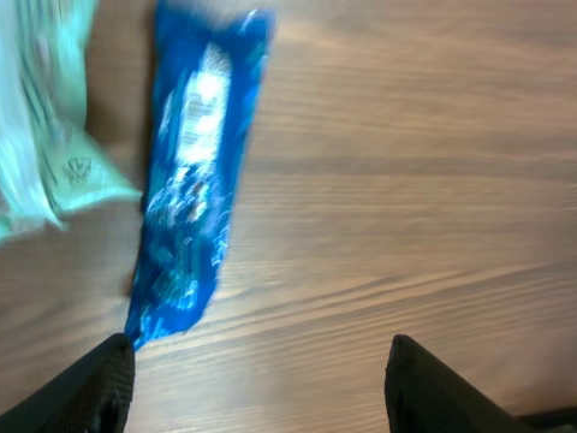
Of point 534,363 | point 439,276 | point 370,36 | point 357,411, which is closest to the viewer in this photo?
point 370,36

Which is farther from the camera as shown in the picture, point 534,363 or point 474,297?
point 534,363

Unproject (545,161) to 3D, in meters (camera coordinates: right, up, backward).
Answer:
(0.179, 0.038, -0.287)

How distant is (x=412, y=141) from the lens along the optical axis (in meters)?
0.247

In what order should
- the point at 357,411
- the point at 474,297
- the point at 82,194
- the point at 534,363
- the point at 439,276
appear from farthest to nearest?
the point at 534,363 > the point at 357,411 > the point at 474,297 > the point at 439,276 > the point at 82,194

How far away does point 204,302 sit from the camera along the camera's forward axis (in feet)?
0.661

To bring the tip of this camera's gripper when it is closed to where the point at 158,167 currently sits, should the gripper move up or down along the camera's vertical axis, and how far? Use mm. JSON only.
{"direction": "up", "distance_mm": 56}

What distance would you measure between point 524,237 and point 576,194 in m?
0.048

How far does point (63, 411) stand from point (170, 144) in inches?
4.95

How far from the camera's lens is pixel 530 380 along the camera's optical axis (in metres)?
0.419

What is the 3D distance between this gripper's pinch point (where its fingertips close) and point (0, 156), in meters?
0.117

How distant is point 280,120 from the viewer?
21.5 centimetres

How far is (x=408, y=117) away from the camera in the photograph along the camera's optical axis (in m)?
0.238

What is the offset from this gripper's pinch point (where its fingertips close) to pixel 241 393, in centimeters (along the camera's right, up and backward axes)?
(-2.9, -10.5, -20.9)

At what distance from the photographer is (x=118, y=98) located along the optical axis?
18.5 centimetres

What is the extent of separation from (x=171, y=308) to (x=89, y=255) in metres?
0.063

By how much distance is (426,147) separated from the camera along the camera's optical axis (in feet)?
0.825

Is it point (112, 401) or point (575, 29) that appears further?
point (575, 29)

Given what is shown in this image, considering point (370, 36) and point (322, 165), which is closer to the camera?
point (370, 36)

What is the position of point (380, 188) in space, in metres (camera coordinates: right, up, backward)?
(0.058, 0.018, -0.255)

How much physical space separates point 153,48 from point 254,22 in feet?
0.162

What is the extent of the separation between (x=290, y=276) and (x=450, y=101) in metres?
0.147

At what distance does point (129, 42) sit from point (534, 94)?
243 mm

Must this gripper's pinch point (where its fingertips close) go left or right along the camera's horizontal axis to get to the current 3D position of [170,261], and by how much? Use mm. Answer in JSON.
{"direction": "left", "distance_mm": 50}

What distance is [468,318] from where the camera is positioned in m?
0.343

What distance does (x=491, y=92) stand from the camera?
248mm

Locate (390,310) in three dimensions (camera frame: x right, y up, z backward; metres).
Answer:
(0.078, -0.073, -0.310)
